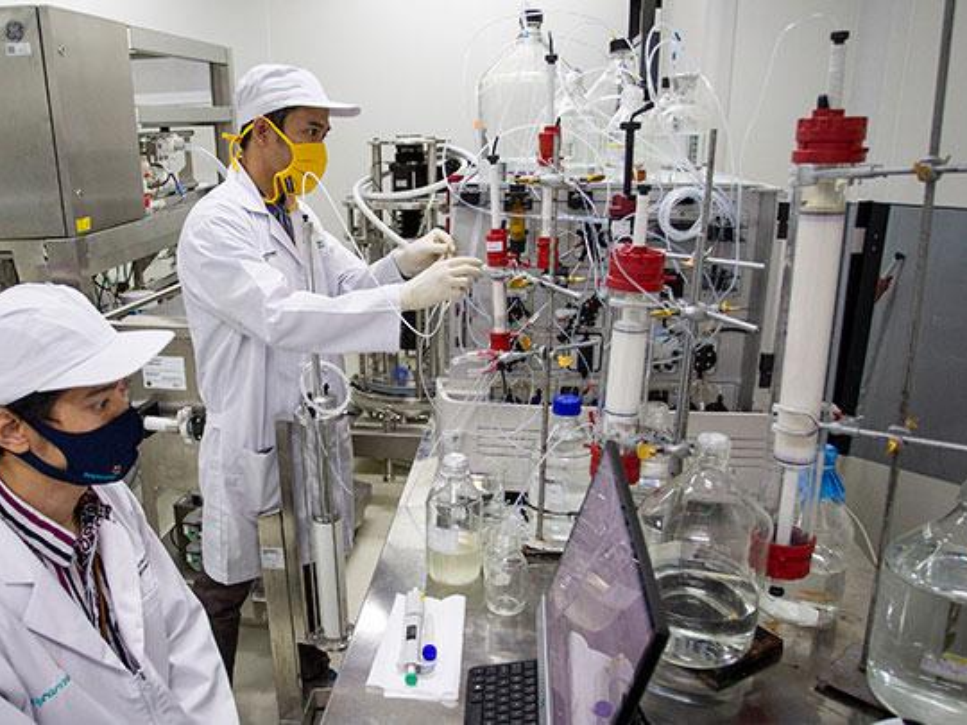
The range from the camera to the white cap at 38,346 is 42.0in.
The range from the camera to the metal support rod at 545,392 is 53.0in.
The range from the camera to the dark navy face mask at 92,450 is 44.7in.
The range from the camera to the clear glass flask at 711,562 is 45.6in.
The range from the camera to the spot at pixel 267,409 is 72.3in.
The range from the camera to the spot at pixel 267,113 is 68.5in.
